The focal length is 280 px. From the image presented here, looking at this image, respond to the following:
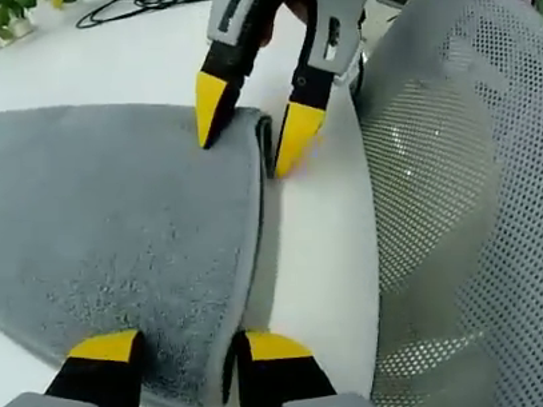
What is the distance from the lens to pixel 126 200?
14.1 cm

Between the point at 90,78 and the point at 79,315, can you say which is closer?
the point at 79,315

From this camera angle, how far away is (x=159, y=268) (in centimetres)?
12.1

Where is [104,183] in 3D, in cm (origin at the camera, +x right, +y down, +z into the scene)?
(-9.8, -1.2, 14.7)

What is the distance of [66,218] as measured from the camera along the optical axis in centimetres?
13.1

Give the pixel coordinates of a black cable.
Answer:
[138,3]

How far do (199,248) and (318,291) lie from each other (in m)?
0.07

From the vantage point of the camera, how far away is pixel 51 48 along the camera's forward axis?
32.6 centimetres

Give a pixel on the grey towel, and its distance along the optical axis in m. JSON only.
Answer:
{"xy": [98, 227], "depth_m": 0.130}

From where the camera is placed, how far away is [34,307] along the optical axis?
98 millimetres

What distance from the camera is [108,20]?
37.7cm

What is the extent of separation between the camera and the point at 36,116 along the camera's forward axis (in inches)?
7.13

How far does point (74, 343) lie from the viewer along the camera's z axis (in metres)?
0.09

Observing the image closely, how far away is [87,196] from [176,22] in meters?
0.35

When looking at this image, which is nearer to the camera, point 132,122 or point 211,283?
point 211,283

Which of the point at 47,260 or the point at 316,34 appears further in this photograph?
the point at 316,34

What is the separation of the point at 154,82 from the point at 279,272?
0.22 meters

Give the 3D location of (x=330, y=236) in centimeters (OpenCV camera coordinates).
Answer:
(3.5, 1.9, 16.2)

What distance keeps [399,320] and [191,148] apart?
158 millimetres
